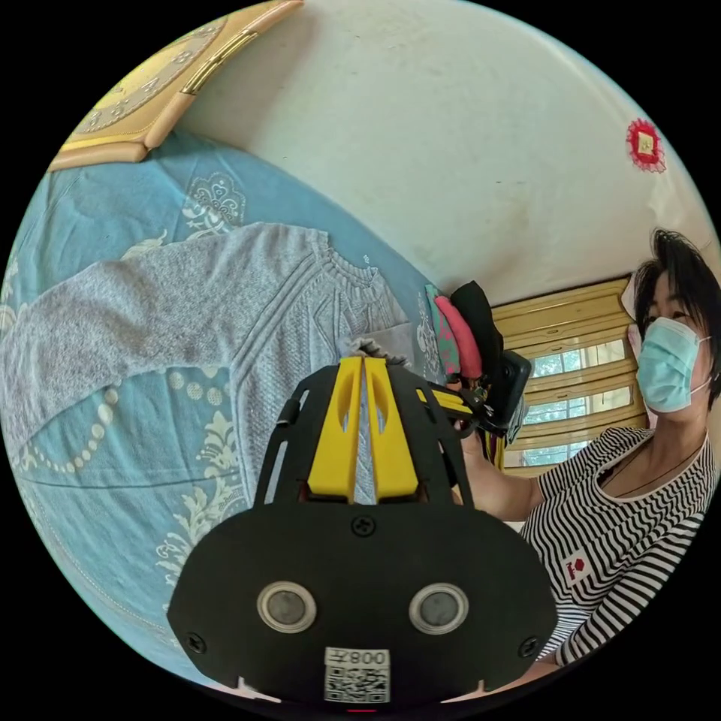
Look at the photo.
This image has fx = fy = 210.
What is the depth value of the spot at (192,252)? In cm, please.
It's about 18.0 centimeters away.

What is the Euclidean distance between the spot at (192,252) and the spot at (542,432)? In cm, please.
It's about 196.9 centimeters.

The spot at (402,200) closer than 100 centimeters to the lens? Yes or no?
Yes

